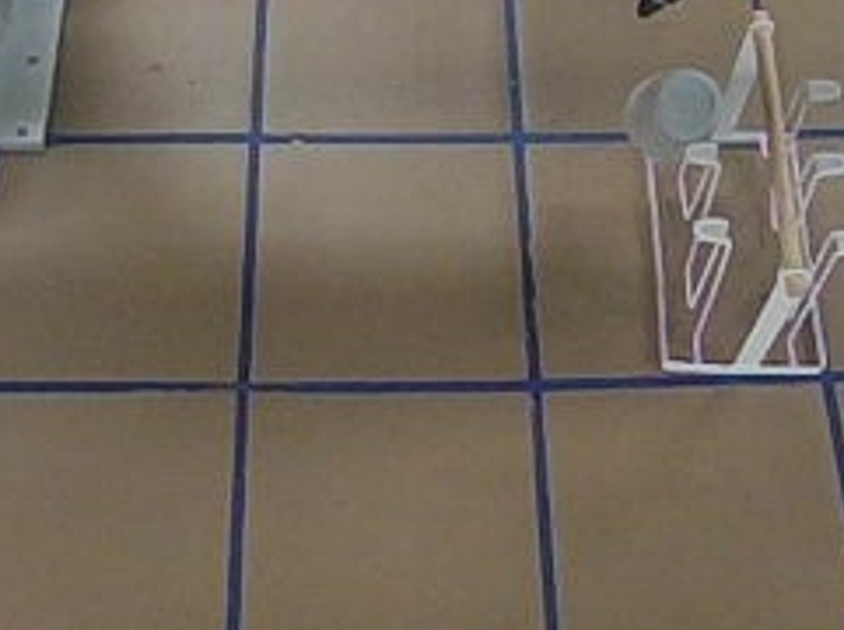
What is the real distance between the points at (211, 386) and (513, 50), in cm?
42.9
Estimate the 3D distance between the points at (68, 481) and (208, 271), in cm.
20.9
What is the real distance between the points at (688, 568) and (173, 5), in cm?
69.8
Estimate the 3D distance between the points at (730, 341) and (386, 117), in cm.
36.3
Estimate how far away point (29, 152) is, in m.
1.175
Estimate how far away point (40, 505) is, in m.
1.010
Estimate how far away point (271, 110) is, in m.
1.192
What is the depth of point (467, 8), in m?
1.249
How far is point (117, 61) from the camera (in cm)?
122.5
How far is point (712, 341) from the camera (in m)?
1.075
